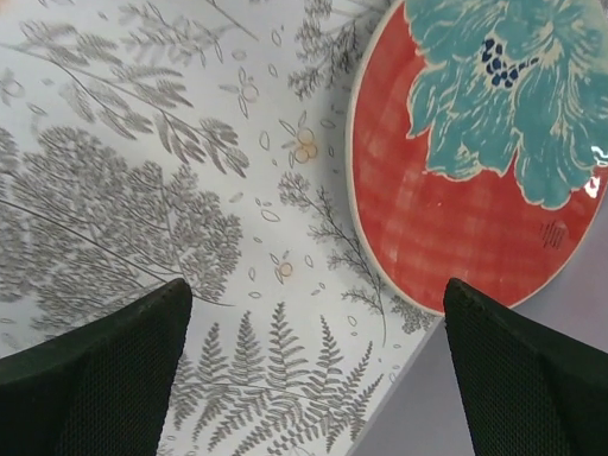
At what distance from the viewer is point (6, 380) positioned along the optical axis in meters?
0.070

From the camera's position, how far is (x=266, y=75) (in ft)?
0.743

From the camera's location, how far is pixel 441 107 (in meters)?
0.262

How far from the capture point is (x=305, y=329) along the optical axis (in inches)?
10.65

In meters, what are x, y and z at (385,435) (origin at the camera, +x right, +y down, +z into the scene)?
(0.056, 0.143, 0.319)

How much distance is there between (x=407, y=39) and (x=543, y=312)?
20.0 cm

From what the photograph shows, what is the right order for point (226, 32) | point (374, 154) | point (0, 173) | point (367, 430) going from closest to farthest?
point (0, 173), point (226, 32), point (374, 154), point (367, 430)

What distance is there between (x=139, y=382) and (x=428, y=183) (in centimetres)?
20.6

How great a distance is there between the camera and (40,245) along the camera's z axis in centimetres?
20.1

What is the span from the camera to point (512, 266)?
306 millimetres

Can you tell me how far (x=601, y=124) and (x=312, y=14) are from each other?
216 mm

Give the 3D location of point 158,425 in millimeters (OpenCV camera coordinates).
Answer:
(-38, 51, 122)

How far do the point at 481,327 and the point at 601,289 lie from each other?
0.232m

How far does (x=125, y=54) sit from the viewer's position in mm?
198

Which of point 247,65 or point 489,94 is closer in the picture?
point 247,65

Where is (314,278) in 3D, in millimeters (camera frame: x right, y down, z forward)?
(6, 29, 265)

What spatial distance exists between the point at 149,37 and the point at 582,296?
11.55 inches

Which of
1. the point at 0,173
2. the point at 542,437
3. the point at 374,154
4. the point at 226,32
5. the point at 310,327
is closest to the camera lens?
the point at 542,437

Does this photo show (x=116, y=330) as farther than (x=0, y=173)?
No

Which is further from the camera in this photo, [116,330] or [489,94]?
[489,94]

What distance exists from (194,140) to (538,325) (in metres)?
0.170

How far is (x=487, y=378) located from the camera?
0.107m

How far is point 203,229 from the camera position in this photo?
231 millimetres
